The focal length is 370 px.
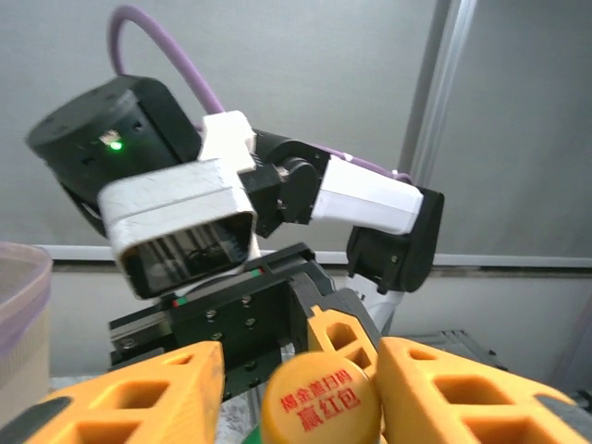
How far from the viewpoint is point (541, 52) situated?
2.409 ft

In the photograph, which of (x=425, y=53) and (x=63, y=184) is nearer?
(x=63, y=184)

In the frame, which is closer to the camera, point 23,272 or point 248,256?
point 248,256

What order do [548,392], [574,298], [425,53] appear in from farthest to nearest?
[574,298] → [425,53] → [548,392]

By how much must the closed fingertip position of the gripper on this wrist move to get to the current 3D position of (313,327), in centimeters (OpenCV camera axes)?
(0.6, 0.6, 4.9)

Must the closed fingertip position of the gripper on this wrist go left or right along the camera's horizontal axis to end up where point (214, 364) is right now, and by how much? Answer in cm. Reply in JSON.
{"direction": "left", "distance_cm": 2.1}

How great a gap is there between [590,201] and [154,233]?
113.8 centimetres

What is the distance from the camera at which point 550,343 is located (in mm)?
1100

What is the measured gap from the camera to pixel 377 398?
8.5 cm

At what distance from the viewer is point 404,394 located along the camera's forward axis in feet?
0.238

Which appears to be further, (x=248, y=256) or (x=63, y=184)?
(x=63, y=184)

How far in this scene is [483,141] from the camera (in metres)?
0.785

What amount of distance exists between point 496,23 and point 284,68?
418 millimetres

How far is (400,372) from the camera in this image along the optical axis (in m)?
0.074

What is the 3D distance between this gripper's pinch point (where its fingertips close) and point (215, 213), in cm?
4.9

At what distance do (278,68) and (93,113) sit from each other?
1.822 ft

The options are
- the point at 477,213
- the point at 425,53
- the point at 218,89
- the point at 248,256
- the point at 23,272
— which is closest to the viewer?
the point at 248,256

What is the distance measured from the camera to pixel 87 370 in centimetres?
81.1

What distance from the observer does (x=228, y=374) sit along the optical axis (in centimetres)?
17.0

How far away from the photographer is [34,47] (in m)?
0.566

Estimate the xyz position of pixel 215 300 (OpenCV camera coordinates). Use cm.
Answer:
(-3.2, 3.3, 15.3)

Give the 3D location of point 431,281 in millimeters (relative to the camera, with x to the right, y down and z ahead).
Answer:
(350, 149, 911)

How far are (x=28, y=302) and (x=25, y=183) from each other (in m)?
0.331

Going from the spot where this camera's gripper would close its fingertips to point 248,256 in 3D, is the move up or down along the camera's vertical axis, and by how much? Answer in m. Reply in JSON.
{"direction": "up", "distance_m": 0.021}

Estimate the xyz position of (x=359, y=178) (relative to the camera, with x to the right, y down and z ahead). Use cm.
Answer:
(5.9, -3.8, 31.9)

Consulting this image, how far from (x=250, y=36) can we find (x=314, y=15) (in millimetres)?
121

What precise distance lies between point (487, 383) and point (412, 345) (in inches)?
0.73
